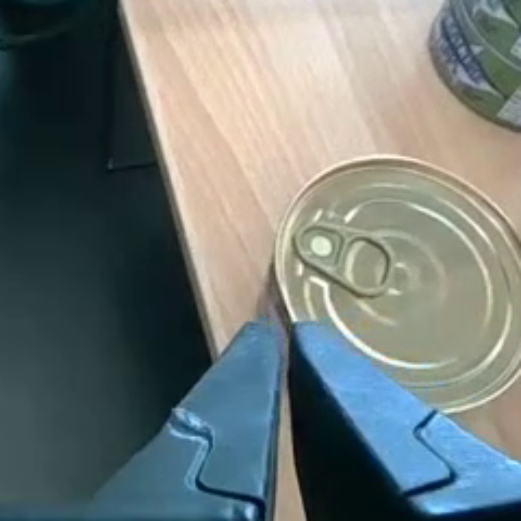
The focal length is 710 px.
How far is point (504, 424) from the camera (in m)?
0.25
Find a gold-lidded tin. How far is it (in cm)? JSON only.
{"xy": [402, 268], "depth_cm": 22.9}
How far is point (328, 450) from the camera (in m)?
0.08
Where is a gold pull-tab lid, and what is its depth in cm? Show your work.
Pixel: (326, 242)
Edge pixels: (301, 228), (390, 279)
Apparent size = √((390 − 301)² + (279 − 228)²) = 103 px
True size ≈ 3.3 cm
Distance = focal length × true size / apparent size = 710 × 3.3 / 103 = 22.7 cm
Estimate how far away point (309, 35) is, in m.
0.33
